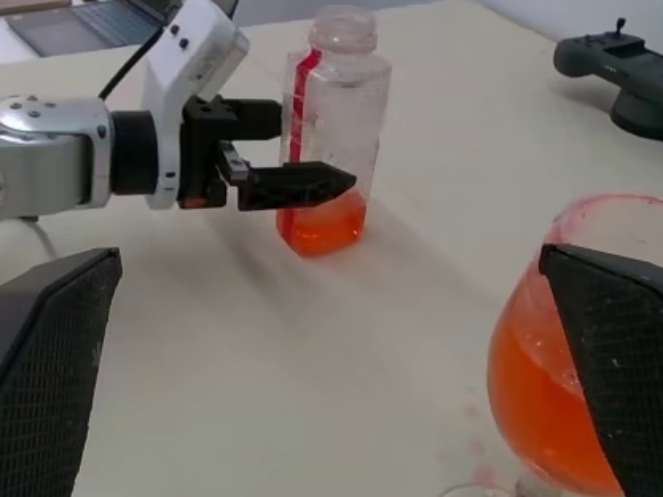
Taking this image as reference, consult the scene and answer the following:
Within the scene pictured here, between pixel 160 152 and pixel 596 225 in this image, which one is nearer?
pixel 596 225

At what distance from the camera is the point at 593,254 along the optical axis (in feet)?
0.332

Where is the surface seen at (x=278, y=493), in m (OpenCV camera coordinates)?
(-0.025, 0.112, 0.293)

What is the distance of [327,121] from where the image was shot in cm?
37.1

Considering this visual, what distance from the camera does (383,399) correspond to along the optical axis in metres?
0.344

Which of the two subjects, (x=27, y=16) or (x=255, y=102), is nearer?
(x=255, y=102)

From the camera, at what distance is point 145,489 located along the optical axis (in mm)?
284

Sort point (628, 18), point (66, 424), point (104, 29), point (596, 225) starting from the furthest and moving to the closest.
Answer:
point (104, 29), point (628, 18), point (596, 225), point (66, 424)

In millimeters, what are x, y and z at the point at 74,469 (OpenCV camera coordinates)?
(-33, 29, 80)

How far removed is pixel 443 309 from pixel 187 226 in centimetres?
18.1

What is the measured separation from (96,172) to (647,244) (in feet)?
0.863

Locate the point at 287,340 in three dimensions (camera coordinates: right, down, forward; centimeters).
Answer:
(-2.6, 5.3, 36.7)

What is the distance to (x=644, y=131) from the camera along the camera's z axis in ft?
2.024

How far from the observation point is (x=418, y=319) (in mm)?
395

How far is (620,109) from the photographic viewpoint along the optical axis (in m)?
0.630

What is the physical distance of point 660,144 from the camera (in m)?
0.616

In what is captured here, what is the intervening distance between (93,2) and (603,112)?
92.8 centimetres

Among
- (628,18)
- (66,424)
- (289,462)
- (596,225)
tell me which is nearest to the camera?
(66,424)

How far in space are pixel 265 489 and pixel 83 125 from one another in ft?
0.672

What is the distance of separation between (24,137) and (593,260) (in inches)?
11.29

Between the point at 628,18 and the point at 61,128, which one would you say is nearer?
the point at 61,128

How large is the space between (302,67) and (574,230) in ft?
0.679

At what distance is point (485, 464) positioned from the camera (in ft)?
1.053
